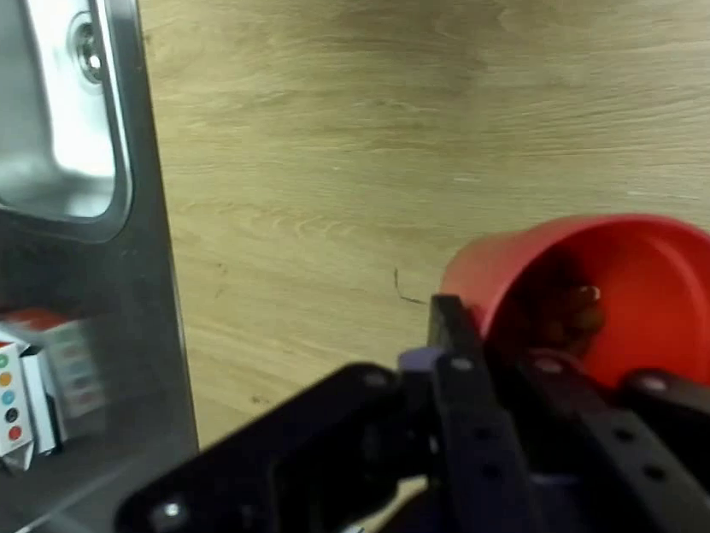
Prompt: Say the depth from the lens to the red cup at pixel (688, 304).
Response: 0.188 m

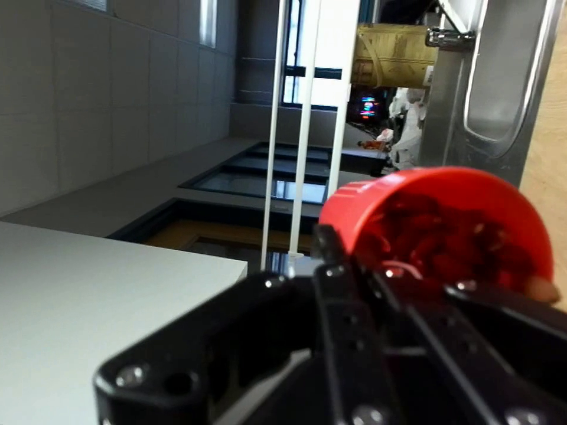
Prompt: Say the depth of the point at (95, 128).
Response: 2.721 m

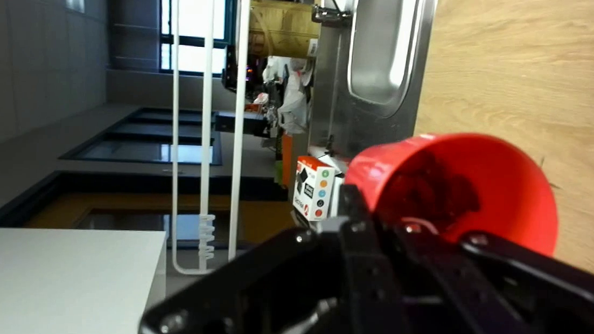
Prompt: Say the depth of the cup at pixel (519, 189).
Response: 0.184 m

